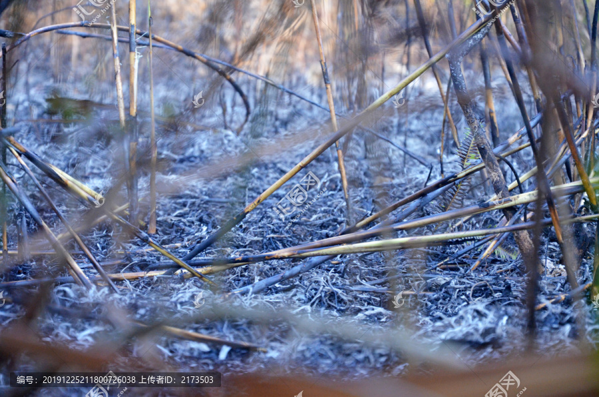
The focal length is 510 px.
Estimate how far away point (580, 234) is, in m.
1.028
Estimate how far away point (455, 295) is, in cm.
95.7
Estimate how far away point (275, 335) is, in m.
0.853
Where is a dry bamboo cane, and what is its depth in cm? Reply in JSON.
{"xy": [482, 138], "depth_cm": 93.4}
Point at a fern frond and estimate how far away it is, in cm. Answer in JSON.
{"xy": [464, 183], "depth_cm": 114.0}
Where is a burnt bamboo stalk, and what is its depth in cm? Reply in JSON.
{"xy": [335, 138], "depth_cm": 88.7}
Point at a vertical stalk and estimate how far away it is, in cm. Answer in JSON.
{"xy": [488, 94], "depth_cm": 112.5}
